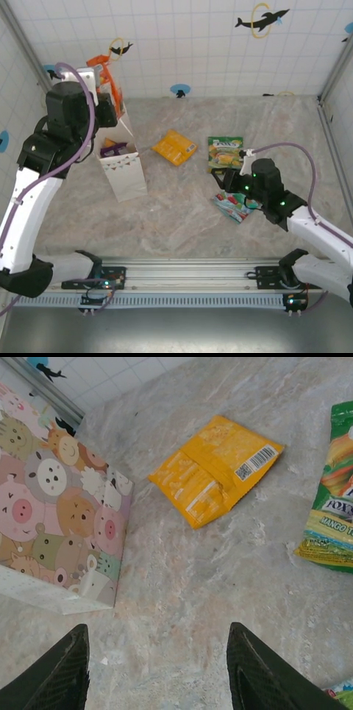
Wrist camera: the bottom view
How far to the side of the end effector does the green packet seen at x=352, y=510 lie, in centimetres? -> 14.6 cm to the right.
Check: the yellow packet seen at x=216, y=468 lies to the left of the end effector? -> no
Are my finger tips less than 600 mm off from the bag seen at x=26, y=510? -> yes
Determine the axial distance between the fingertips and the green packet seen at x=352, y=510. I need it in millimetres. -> It's 132 mm.
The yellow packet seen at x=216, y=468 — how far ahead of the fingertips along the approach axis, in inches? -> Approx. 10.4 in.
